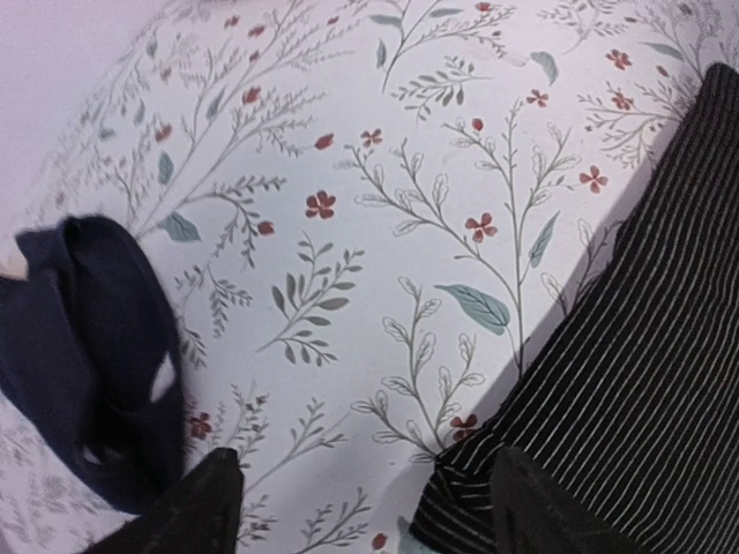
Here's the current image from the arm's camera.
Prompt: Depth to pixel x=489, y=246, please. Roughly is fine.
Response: ~7 inches

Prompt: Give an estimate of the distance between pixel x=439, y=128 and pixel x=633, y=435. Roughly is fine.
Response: ~7 inches

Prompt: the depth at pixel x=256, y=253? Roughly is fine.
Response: ~8 inches

